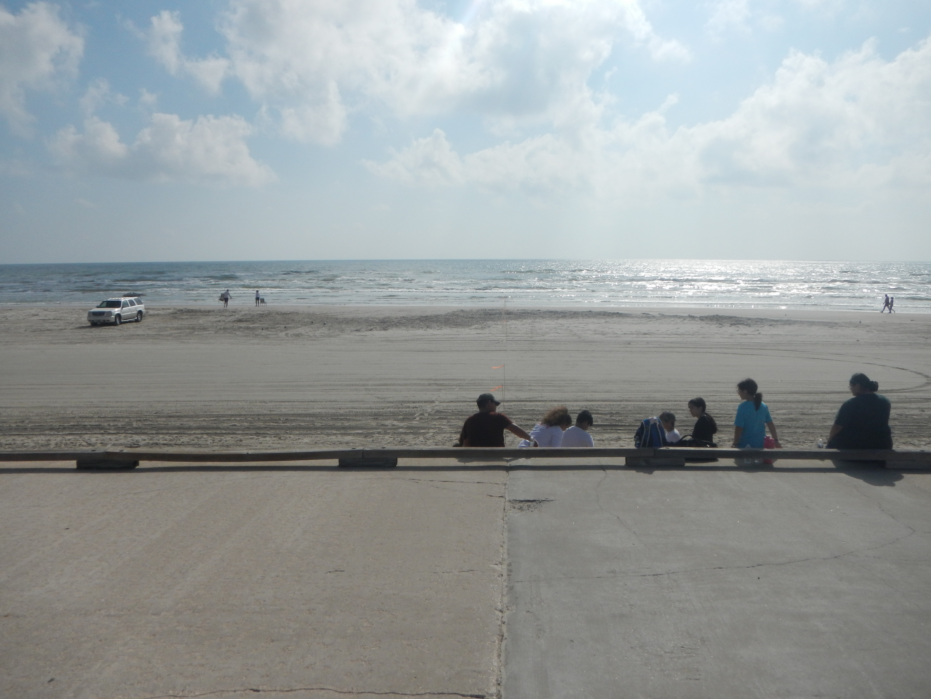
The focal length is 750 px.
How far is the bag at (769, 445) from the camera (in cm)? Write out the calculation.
Edges: (769, 436), (769, 464)
True span ≈ 31.8 cm
Span in the image = 464 - 436 = 28 px
Distance from the camera = focal length * true span / span in the image = 750 * 31.8 / 28 = 851.8 cm
